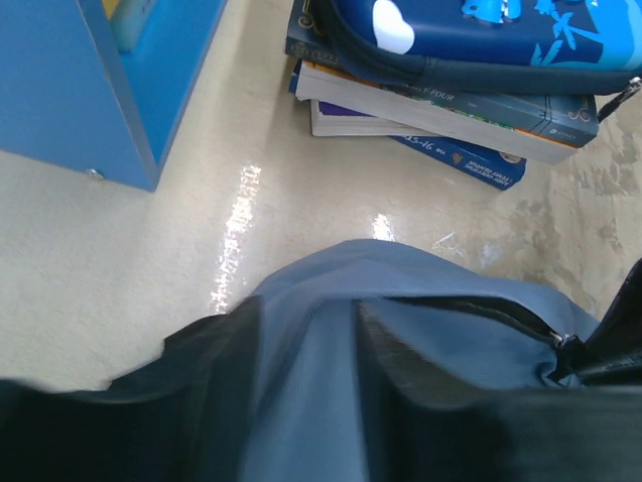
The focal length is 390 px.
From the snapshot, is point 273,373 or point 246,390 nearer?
point 246,390

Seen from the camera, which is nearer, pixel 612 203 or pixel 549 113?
pixel 549 113

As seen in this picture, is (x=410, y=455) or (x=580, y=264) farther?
(x=580, y=264)

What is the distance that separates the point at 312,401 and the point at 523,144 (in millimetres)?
221

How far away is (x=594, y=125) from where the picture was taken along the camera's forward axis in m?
0.251

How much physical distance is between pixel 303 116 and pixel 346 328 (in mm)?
163

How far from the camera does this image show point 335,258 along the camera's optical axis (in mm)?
263

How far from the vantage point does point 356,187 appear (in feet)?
0.973

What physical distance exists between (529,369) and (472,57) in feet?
0.647

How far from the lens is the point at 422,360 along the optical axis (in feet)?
0.296

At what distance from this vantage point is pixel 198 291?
248 mm

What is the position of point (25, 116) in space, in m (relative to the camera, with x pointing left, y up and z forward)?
(0.147, 0.062, 0.196)

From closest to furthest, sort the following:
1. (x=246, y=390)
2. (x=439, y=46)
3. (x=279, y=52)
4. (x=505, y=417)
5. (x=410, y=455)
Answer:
(x=505, y=417) < (x=410, y=455) < (x=246, y=390) < (x=439, y=46) < (x=279, y=52)

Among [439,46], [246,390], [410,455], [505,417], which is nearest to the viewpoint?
[505,417]

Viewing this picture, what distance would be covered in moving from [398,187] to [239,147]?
0.406 feet

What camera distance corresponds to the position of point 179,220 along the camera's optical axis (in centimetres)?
25.8

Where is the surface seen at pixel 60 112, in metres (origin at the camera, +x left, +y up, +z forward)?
(0.122, 0.060, 0.185)

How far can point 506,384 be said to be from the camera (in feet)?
0.834

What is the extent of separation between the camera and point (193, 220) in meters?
0.260

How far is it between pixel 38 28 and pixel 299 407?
0.210m

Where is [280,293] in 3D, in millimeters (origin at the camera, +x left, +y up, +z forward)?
(25, -33, 243)

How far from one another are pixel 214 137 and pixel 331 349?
0.547ft

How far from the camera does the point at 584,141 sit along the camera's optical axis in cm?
25.7
